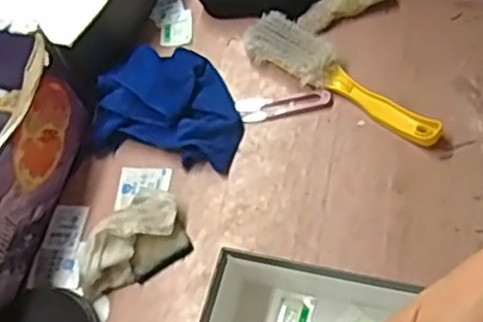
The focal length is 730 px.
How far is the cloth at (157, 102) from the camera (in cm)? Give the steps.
Edges: (96, 95), (242, 120)
True size across the view ≈ 15.0 cm
Size in the image = sqrt((242 - 96)^2 + (120 - 95)^2) = 148 px
Distance from the camera = focal length * true size / size in the image = 730 * 15.0 / 148 = 74.0 cm
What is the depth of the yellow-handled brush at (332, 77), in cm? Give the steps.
Edges: (246, 33), (445, 135)
True size across the view ≈ 22.8 cm
Size in the image = sqrt((445 - 246)^2 + (135 - 33)^2) = 224 px
Distance from the camera = focal length * true size / size in the image = 730 * 22.8 / 224 = 74.3 cm
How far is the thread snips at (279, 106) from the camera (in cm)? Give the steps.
Edges: (238, 113), (333, 100)
True size across the view ≈ 9.8 cm
Size in the image = sqrt((333 - 238)^2 + (113 - 100)^2) = 96 px
Distance from the camera = focal length * true size / size in the image = 730 * 9.8 / 96 = 74.5 cm
